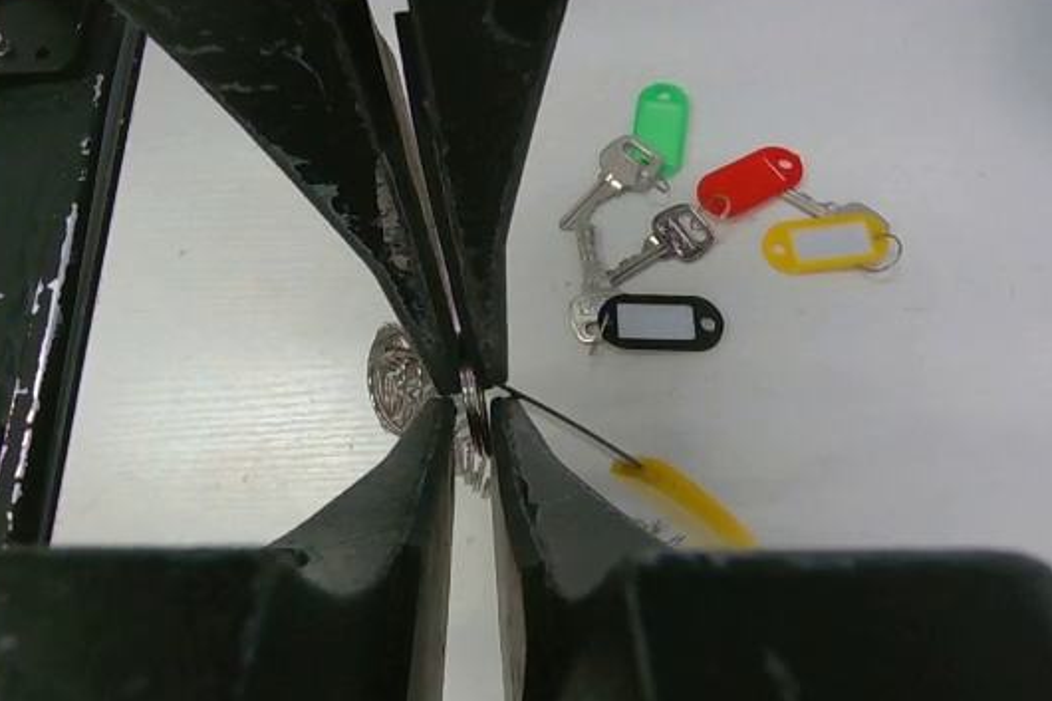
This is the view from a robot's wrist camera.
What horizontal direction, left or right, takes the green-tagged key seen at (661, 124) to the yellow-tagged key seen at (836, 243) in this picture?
Right.
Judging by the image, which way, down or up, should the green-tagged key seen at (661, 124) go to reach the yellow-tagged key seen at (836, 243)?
Down.
